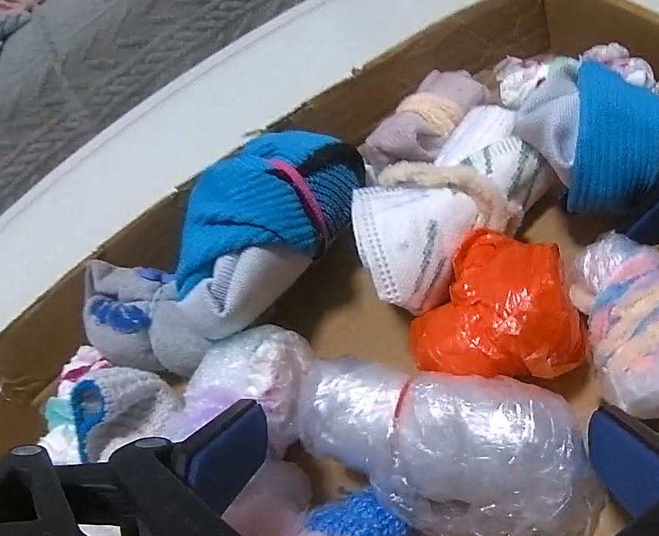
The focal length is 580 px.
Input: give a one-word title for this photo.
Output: bundles
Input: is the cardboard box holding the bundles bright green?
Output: no, it's brown
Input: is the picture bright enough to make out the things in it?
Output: yes, it's lit well enough to see them, though fine details look a bit soft.
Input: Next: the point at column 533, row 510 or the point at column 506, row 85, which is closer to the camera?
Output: The point at column 533, row 510 is nearer.
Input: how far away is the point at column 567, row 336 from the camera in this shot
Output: Close to 147 millimeters.
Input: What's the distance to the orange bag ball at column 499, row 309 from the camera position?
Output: 152 millimeters.
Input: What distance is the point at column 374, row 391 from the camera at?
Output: Its depth is about 148 millimeters.
